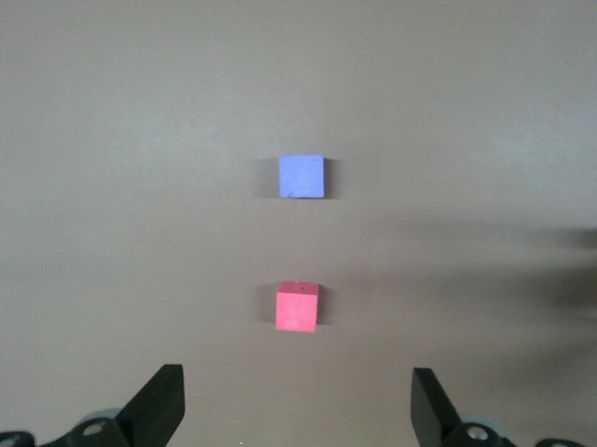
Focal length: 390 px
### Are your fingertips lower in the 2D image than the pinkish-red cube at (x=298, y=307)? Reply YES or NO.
YES.

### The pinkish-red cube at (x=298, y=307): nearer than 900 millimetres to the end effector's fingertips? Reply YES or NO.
YES

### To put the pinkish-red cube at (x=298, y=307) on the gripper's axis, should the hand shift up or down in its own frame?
Go down.

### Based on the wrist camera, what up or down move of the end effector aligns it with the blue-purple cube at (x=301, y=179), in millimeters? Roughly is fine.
Around 119 millimetres up, I think.

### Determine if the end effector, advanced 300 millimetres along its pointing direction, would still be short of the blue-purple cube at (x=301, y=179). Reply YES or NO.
YES

